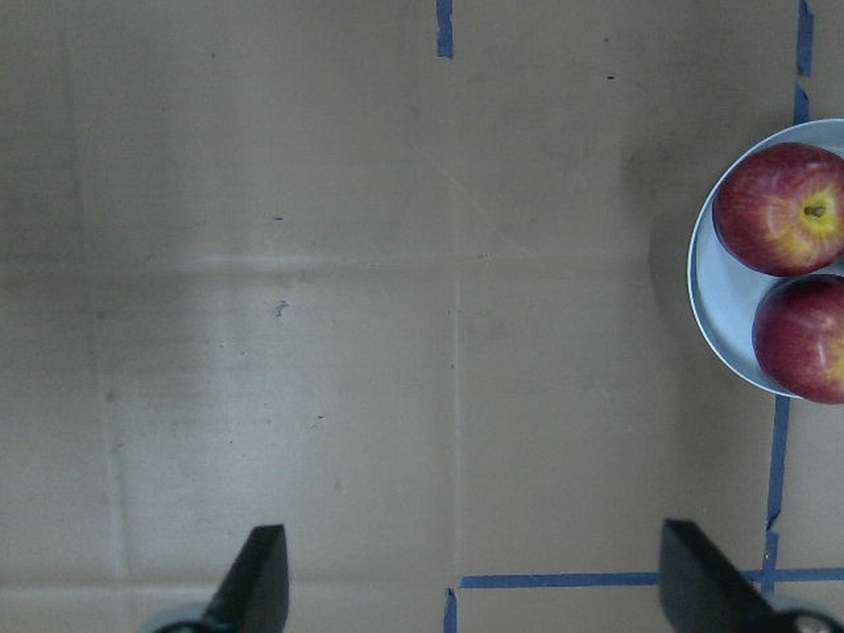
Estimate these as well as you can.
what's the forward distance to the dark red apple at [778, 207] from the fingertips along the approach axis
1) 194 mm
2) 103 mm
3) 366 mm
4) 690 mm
1

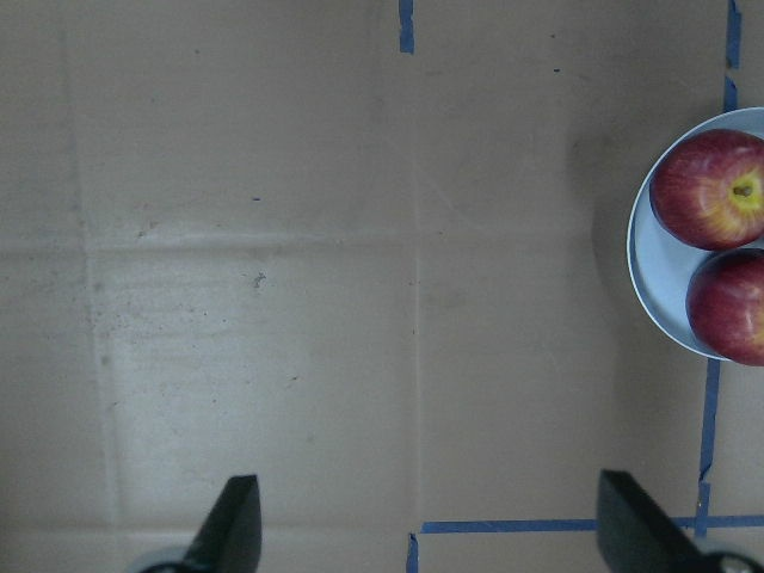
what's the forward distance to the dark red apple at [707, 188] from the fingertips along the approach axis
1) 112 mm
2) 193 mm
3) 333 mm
2

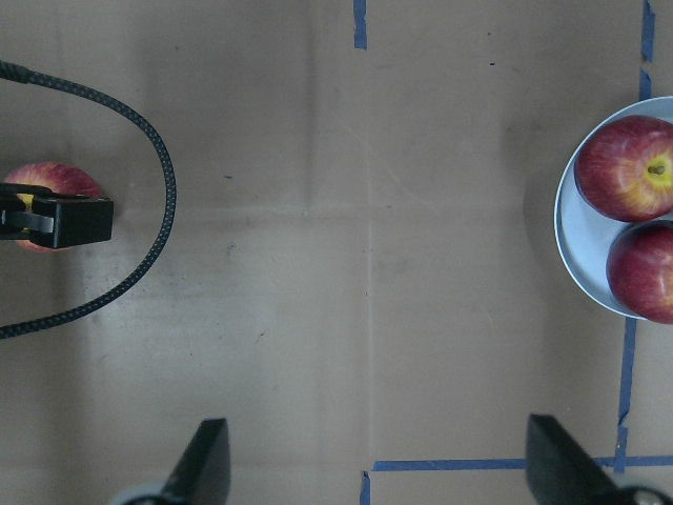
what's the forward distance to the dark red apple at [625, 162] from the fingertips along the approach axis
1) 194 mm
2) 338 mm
1

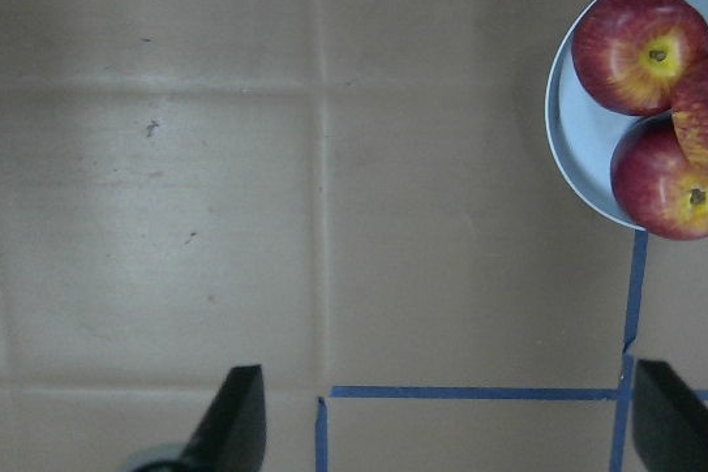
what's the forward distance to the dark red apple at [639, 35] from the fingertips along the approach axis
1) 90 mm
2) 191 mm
2

